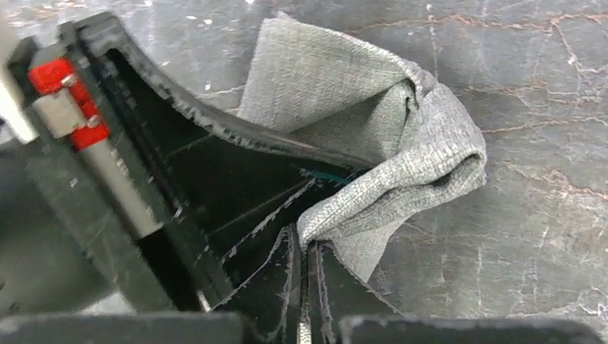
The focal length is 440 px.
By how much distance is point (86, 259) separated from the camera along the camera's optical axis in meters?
0.120

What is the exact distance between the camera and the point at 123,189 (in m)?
0.110

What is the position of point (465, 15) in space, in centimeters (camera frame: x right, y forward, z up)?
(6.5, 17.8, 6.3)

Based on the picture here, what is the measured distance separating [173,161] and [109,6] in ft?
0.549

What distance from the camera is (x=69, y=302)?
124mm

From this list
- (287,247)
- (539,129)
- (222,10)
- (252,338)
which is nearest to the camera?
(252,338)

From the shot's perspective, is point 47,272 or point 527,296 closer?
point 47,272

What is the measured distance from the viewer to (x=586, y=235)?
16.9 cm

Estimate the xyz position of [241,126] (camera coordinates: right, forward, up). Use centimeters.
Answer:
(-2.0, 14.3, 1.5)

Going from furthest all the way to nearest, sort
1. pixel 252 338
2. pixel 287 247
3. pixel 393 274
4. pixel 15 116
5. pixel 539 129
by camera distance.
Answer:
1. pixel 393 274
2. pixel 539 129
3. pixel 287 247
4. pixel 15 116
5. pixel 252 338

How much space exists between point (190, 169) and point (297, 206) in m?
0.043

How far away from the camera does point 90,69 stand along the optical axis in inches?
3.95

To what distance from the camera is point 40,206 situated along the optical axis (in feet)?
0.380

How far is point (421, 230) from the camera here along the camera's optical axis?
0.642 feet

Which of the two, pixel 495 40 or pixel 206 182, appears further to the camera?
pixel 495 40

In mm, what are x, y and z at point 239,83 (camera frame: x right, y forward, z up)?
(-32, 224, 45)

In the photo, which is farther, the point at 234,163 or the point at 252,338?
the point at 234,163

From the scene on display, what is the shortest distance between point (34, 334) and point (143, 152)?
0.276 feet

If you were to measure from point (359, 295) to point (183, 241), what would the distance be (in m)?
0.057

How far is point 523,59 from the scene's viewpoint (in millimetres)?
171

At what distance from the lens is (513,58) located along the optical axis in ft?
0.566

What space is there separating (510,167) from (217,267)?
123 millimetres

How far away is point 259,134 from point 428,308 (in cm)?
11.6
